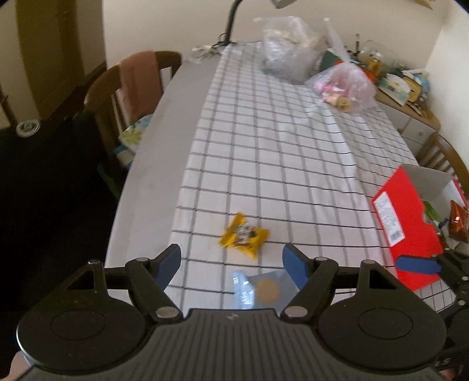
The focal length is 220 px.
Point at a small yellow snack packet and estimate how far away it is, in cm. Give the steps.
Pixel: (244, 236)
Opposite edges: (227, 227), (261, 246)
Apparent span = √((261 - 227)² + (246 - 227)²) = 39 px
Real span ≈ 5.0 cm
Depth = focal length × real span / apparent span = 220 × 5.0 / 39 = 28.2 cm
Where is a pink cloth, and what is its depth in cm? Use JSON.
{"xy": [137, 85], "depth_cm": 63.3}
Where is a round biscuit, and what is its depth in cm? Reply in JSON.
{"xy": [262, 288], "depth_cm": 24.0}
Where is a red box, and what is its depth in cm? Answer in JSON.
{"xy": [405, 225], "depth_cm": 28.3}
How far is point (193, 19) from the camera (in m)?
0.74
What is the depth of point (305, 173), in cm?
39.2
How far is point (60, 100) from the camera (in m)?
1.63
